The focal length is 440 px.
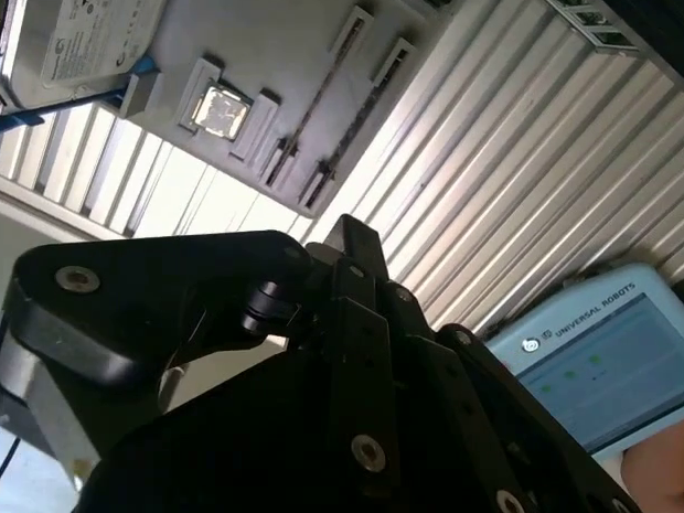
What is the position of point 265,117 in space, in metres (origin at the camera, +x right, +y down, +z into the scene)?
(-0.058, -0.105, 0.330)

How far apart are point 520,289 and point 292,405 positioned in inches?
15.45

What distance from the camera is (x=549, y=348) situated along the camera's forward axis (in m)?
0.42

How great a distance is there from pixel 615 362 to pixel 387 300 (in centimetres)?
41.2

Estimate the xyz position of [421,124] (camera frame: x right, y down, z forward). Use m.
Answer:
(0.064, -0.106, 0.348)

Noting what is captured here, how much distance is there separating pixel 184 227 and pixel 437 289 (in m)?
0.24

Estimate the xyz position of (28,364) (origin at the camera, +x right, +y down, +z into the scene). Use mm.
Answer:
(-51, 18, 70)

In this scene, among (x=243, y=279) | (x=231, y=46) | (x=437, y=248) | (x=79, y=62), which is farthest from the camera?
(x=437, y=248)

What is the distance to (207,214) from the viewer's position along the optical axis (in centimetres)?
38.4

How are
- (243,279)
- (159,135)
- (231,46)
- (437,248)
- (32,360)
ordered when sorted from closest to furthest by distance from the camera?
(32,360), (243,279), (231,46), (159,135), (437,248)

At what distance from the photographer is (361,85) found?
325 millimetres

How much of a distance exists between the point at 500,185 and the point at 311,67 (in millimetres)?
185

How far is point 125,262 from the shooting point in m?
0.08

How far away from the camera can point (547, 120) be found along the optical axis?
347 millimetres

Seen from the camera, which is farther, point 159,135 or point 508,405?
point 159,135

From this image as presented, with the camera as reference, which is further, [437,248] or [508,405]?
[437,248]

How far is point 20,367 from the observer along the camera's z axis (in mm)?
71

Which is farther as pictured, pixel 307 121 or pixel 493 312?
pixel 493 312

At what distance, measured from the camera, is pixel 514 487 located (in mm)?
69

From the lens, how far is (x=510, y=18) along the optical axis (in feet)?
1.02

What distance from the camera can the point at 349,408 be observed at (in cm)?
7.0

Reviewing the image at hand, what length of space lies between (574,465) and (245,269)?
7.9 cm

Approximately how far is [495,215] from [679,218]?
0.17m
